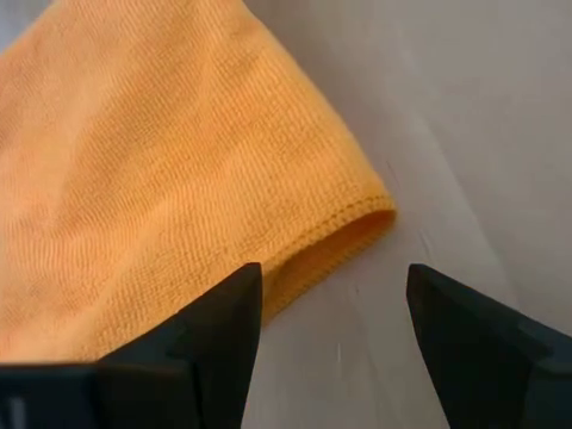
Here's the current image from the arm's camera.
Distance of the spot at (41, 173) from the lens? 17.8 centimeters
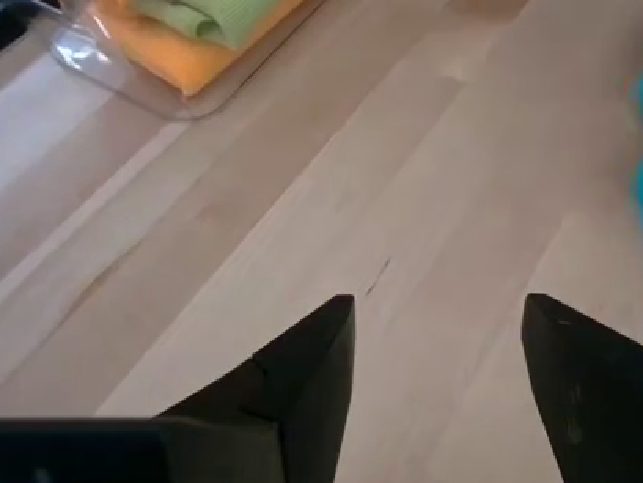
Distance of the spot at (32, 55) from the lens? 37.7 centimeters
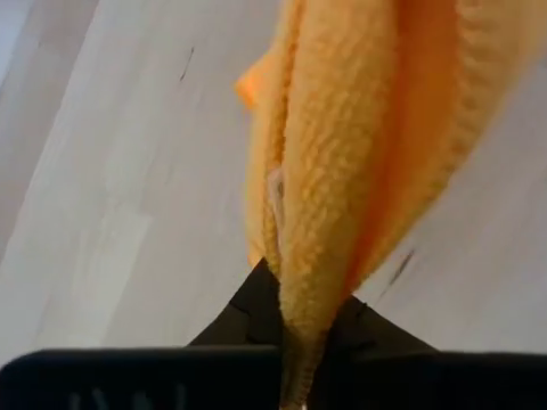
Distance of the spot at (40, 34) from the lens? 23.7 centimeters
